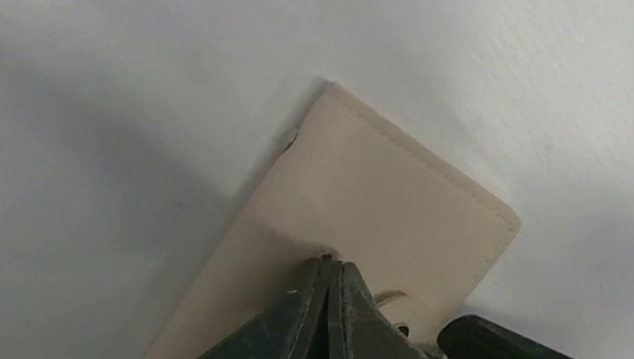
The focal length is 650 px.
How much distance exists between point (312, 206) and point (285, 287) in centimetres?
2.2

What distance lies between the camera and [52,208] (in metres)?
0.133

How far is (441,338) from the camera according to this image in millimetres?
195

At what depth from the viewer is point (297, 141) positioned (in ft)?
0.490

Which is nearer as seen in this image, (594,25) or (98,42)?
(98,42)

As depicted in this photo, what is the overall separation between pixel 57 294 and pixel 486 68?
11.5 cm

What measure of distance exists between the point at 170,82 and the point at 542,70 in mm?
100

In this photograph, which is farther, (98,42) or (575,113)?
(575,113)

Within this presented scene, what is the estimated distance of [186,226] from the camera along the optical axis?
0.481 feet

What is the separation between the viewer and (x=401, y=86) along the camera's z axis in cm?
15.6

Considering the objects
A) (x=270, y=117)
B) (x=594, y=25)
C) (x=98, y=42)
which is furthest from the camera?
(x=594, y=25)

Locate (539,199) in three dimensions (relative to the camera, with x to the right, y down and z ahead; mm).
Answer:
(68, 6, 193)

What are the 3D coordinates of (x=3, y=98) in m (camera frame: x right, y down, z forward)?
(-0.057, -0.015, 0.121)

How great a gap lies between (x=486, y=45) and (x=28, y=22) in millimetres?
104

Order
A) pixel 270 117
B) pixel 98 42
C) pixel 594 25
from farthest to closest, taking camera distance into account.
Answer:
pixel 594 25 → pixel 270 117 → pixel 98 42

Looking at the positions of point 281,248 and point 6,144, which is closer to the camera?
point 6,144

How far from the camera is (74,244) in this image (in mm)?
137

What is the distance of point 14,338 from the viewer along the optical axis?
0.459 feet

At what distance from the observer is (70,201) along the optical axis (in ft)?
0.438

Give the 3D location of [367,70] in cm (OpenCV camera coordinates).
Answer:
(1.2, -2.5, 15.0)

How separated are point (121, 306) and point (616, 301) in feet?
0.590

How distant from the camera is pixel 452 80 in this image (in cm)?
16.1

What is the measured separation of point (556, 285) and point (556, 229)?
24mm
